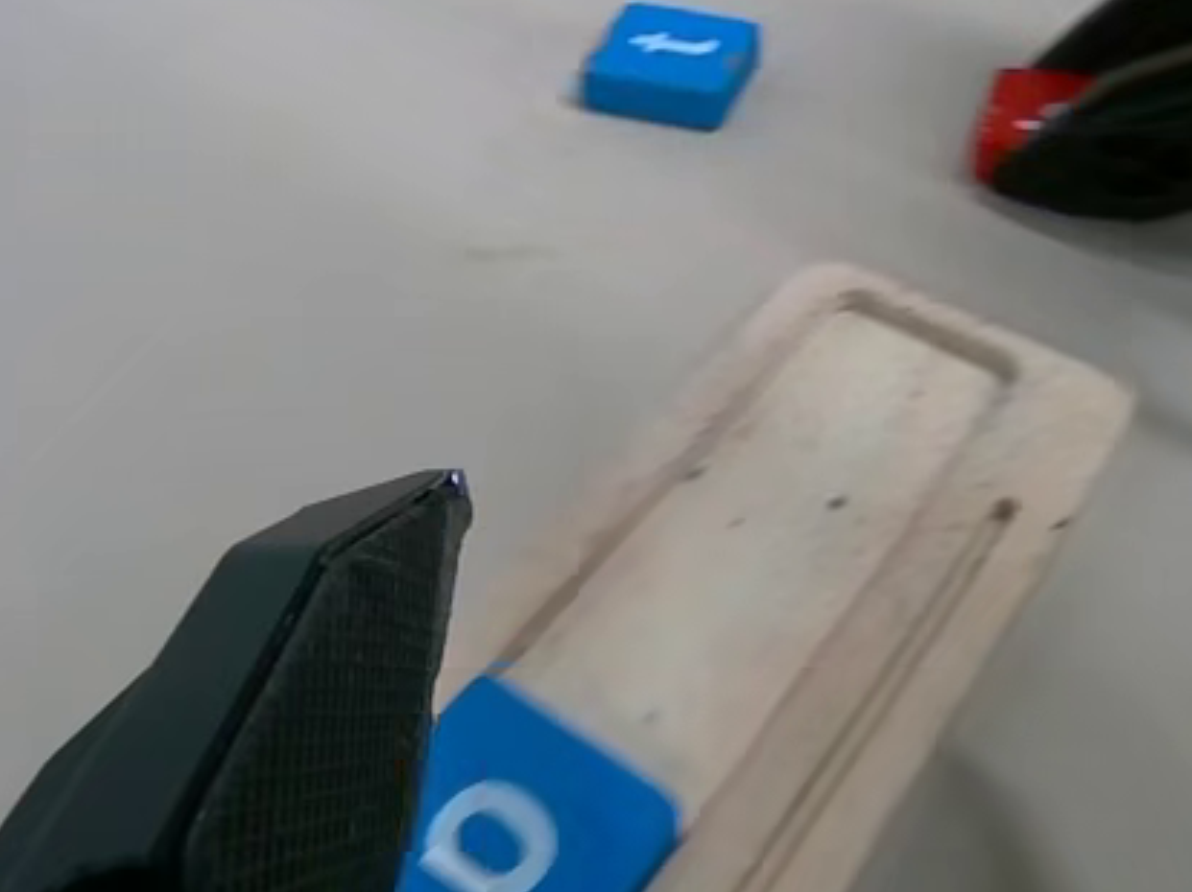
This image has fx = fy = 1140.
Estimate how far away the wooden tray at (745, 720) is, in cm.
15.3
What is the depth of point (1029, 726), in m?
0.144
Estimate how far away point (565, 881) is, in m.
0.122
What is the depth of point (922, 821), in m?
0.136
